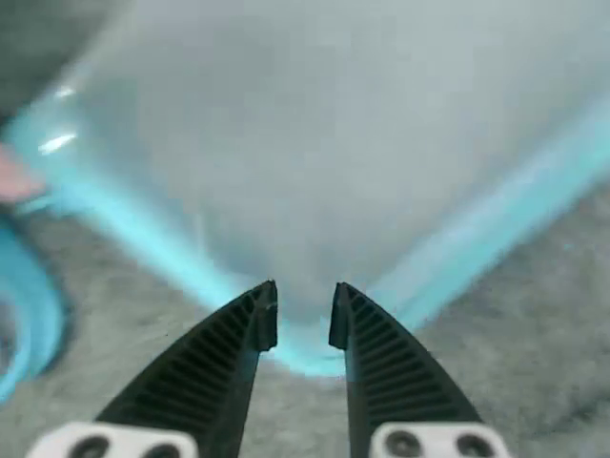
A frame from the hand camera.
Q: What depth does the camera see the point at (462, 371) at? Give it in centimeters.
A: Roughly 17 cm.
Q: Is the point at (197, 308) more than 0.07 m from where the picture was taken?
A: Yes.
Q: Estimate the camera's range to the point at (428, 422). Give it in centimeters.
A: Roughly 8 cm.
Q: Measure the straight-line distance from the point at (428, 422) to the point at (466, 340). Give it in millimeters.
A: Roughly 95 mm.
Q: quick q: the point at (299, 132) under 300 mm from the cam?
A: Yes.
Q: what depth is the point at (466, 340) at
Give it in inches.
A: Roughly 7 in.
